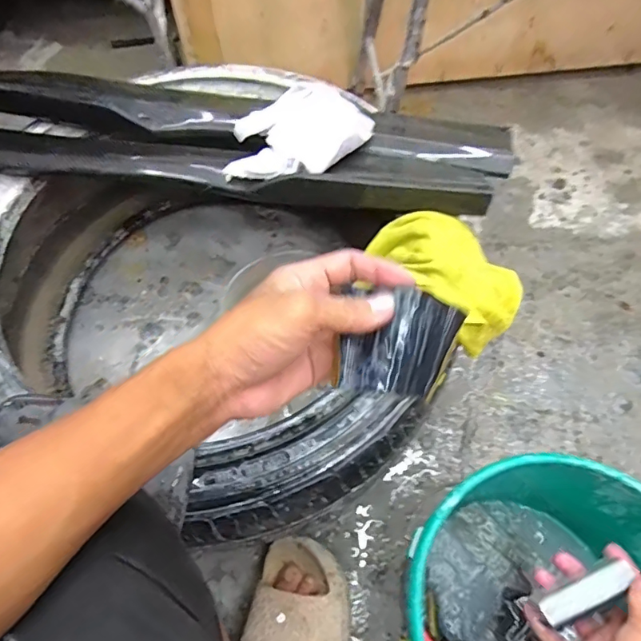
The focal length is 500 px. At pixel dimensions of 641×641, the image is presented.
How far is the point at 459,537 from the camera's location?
60.8 centimetres

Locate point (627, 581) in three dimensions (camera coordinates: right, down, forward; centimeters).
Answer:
(25.9, 22.0, 42.0)

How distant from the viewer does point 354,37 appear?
3.334ft

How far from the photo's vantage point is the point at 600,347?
2.722ft

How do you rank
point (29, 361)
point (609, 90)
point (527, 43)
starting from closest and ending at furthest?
1. point (29, 361)
2. point (527, 43)
3. point (609, 90)

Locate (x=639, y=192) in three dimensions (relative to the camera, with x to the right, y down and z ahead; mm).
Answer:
(631, -254, 983)

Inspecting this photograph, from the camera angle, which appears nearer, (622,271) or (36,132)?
(36,132)

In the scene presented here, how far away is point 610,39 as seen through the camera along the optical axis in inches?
43.12

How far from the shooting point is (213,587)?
2.185 ft

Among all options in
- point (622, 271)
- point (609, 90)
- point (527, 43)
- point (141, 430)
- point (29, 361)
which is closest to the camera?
point (141, 430)

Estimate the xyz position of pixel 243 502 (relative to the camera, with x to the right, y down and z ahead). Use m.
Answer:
(-0.074, 0.175, 0.479)

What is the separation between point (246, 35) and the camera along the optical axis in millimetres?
950

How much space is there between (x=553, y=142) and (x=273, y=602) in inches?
39.11

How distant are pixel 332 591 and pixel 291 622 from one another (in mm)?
56

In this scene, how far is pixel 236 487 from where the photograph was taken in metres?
0.480

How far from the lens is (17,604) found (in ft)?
0.772

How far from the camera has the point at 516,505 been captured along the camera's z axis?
2.033ft

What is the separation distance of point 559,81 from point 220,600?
125.5 centimetres

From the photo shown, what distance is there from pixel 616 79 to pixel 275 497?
1.259 meters

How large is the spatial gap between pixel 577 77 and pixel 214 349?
1.248 metres

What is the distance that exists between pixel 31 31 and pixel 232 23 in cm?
72.2

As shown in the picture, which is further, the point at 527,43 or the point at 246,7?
the point at 527,43

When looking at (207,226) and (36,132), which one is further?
(207,226)
